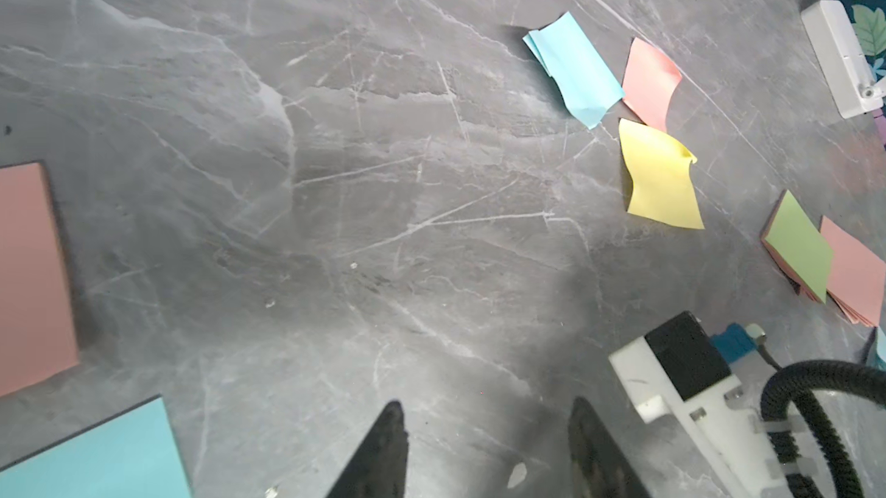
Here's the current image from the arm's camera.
- Right or left: which way to slide the gripper toward the pink page at pixel [654, 77]?
= right
- To get my fingers lined up with the blue page at pixel [564, 52], which way and how far do I move sideways, in cm? Positive means left.
= -5.3
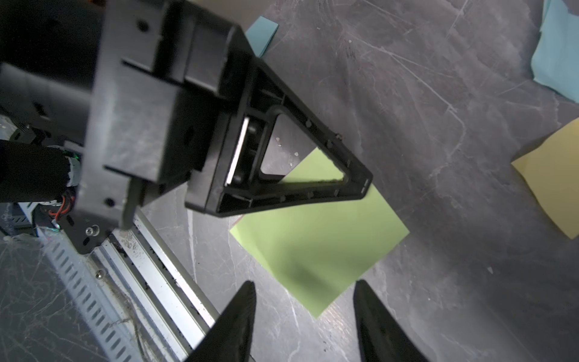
- Right or left: which way to slide the gripper toward the green page at pixel [316, 244]?
= right
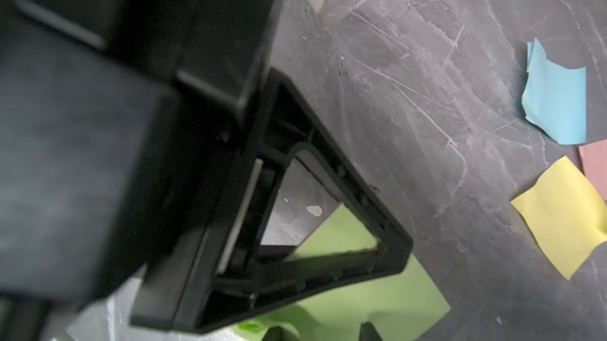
- Right or left: which way to slide the gripper toward the green page?
= right
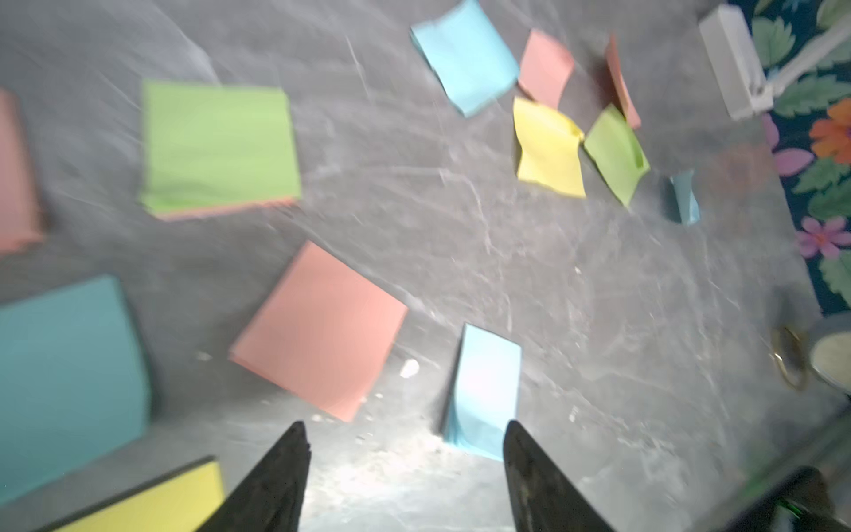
- Right or left: which way to slide the gripper toward the blue page at pixel [75, 392]?
= left
